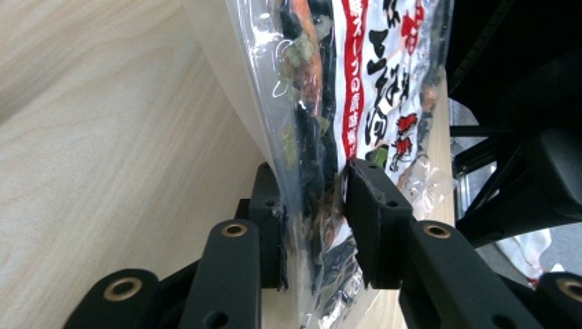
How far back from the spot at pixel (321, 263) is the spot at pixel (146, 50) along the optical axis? 6 cm
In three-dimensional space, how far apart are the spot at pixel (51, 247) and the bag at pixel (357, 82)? 13 cm
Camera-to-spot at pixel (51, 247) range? 11 cm
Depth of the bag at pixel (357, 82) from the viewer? 11 cm
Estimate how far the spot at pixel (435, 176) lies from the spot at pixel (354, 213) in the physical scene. 18 cm
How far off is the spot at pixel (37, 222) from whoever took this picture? 11 cm
